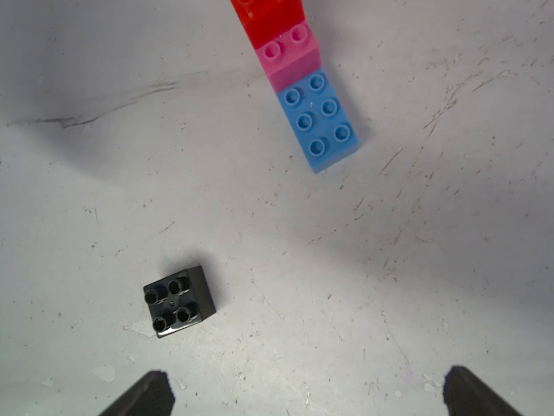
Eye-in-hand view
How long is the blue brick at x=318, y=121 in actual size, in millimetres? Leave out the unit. 51
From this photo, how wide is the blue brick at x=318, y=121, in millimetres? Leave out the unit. 32
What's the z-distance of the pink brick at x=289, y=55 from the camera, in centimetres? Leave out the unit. 16.1
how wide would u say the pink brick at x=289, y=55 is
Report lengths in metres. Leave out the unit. 0.032
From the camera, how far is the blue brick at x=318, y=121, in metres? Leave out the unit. 0.178
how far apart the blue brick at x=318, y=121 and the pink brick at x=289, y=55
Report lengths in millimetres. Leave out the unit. 37
